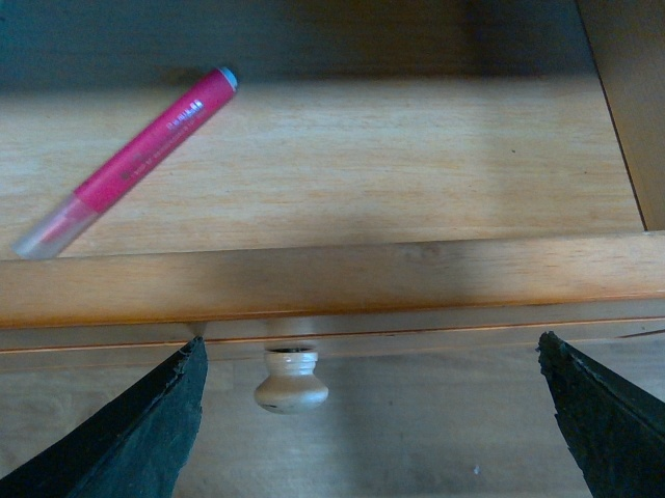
Fingers closer to the pink marker or the open drawer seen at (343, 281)?
The open drawer
